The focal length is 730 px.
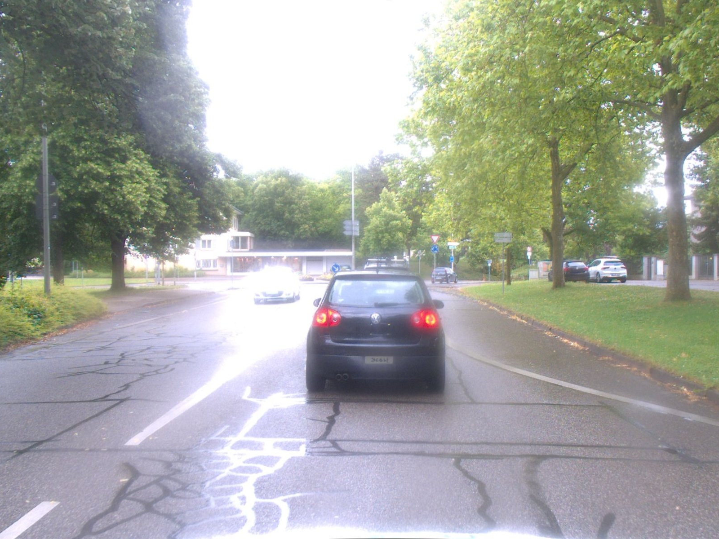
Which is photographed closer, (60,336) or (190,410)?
(190,410)

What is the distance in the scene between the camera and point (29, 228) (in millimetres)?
31845

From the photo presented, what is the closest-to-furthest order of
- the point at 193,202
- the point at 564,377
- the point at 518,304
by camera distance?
the point at 564,377, the point at 518,304, the point at 193,202

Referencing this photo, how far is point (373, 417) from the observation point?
7810mm

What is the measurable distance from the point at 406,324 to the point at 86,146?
2806cm

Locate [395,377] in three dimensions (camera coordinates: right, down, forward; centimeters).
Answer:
(42, 119, 836)

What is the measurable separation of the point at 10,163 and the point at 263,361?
91.5 feet

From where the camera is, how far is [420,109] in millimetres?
25906

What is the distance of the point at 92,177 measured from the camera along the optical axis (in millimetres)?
32753

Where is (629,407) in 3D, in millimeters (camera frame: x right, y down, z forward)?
(3131, 1523, 8303)

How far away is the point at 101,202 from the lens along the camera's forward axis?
1302 inches

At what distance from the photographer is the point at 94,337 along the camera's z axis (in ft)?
58.4

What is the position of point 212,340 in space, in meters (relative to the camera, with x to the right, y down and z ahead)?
(-3.16, 1.46, 15.73)

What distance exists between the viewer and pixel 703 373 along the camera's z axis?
9.72m

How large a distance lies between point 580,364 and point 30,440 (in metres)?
8.62

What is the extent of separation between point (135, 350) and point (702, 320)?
39.6ft

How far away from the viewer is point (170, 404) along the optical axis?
8116mm

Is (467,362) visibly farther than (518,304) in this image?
No

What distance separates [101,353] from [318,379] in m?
6.66

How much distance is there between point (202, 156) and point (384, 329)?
36.2 m

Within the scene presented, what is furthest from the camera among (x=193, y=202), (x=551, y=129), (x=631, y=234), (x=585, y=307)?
(x=631, y=234)

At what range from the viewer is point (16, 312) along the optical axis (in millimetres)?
18084

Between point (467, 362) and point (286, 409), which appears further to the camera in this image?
point (467, 362)
